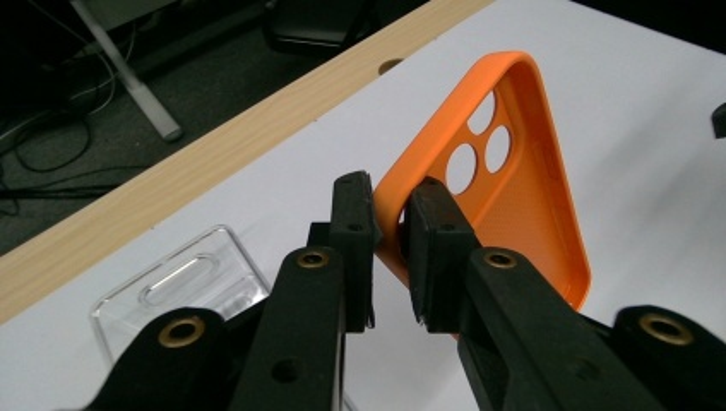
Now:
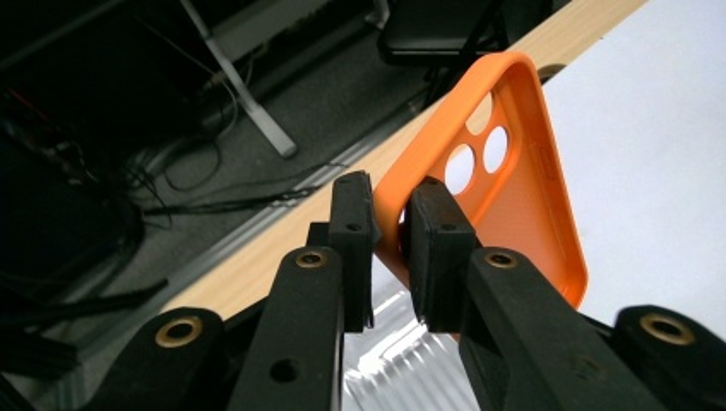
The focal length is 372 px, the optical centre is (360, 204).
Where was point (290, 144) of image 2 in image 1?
[175, 127]
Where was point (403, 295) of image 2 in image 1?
[216, 267]
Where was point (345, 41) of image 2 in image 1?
[243, 26]
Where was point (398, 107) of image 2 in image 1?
hidden
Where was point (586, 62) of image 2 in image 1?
[420, 58]
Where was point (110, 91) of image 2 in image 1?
out of view
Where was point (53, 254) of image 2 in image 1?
out of view
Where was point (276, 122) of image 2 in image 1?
[161, 103]
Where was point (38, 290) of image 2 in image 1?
out of view
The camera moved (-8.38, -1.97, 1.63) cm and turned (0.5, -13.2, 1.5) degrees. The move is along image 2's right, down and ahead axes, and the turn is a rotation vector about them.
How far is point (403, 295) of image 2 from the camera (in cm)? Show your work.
Match in image 1: (216, 267)
Lens distortion: small
With the camera's turn undone = (216, 267) rotated by (-0.5, 13.2, -1.5) degrees = (309, 269)
Disparity in x = 309 - 403 = -94 px
Pixels from centre = 309 - 360 = -51 px
Depth = (focal length * move right - pixels from centre * move ahead) / disparity = (372 * (-8.38) - (-51) * 1.63) / (-94) = (-3117.36 - (-83.13)) / (-94) = -3034.23 / (-94) = 32.3 cm
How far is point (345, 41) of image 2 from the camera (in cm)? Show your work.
Match in image 1: (243, 26)
Lens distortion: small
With the camera's turn undone = (243, 26) rotated by (-0.5, 13.2, -1.5) degrees = (328, 40)
Disparity in x = 328 - 345 = -17 px
Pixels from centre = 328 - 360 = -32 px
Depth = (focal length * move right - pixels from centre * move ahead) / disparity = (372 * (-8.38) - (-32) * 1.63) / (-17) = (-3117.36 - (-52.16)) / (-17) = -3065.2 / (-17) = 180.3 cm
